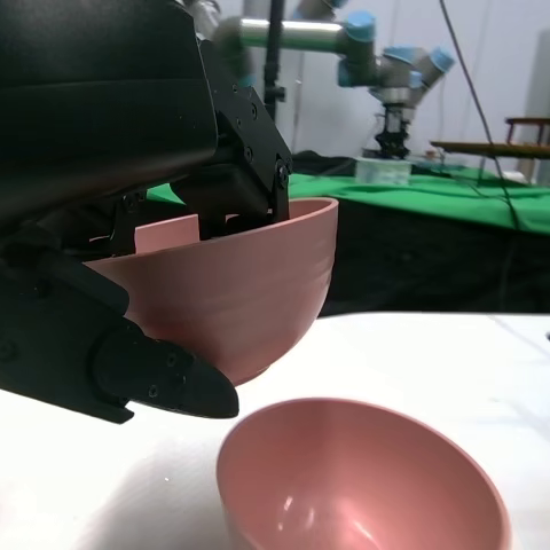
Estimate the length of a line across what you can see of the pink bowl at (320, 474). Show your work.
True size ≈ 11.6 cm
Edge pixels: (217, 474), (484, 474)
Size in pixels = 484 - 217 = 267 px
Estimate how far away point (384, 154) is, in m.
1.291
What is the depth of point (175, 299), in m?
0.128
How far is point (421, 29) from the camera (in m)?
1.635
